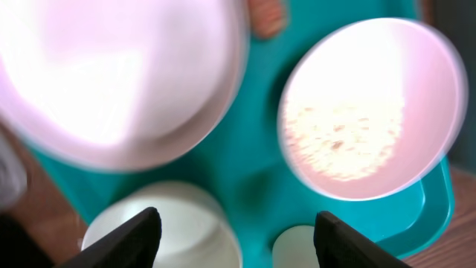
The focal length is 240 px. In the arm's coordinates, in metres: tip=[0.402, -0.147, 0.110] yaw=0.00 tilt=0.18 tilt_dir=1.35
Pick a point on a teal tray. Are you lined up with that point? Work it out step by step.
Teal tray: pixel (233, 164)
Where the gripper would land: (232, 137)
Error right in the image ≈ 0.002 m
Error up in the image ≈ -0.025 m
Image right, in the arm's axes = (cos(yaw), sin(yaw)) = (cos(0.00), sin(0.00)) = (1.000, 0.000)
Image up, in the arm's axes = (-sin(yaw), cos(yaw)) = (0.000, 1.000)
Move = error right × image right + error up × image up = 0.002 × (1.000, 0.000) + (-0.025) × (0.000, 1.000) = (0.002, -0.025) m
Goal = tip + move = (0.402, -0.147) + (0.002, -0.025) = (0.404, -0.172) m
Distance to move = √(0.002² + (-0.025)²) = 0.025 m
Lined up (within 0.02 m)? 0.025 ≥ 0.02, so no
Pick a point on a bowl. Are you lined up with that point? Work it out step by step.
Bowl: pixel (385, 59)
Where the gripper would land: (232, 137)
Error right in the image ≈ 0.101 m
Error up in the image ≈ 0.064 m
Image right, in the arm's axes = (cos(yaw), sin(yaw)) = (cos(0.00), sin(0.00)) = (1.000, 0.000)
Image up, in the arm's axes = (-sin(yaw), cos(yaw)) = (0.000, 1.000)
Move = error right × image right + error up × image up = 0.101 × (1.000, 0.000) + 0.064 × (0.000, 1.000) = (0.101, 0.064) m
Goal = tip + move = (0.402, -0.147) + (0.101, 0.064) = (0.503, -0.083) m
Distance to move = √(0.101² + 0.064²) = 0.120 m
Lined up (within 0.02 m)? 0.120 ≥ 0.02, so no
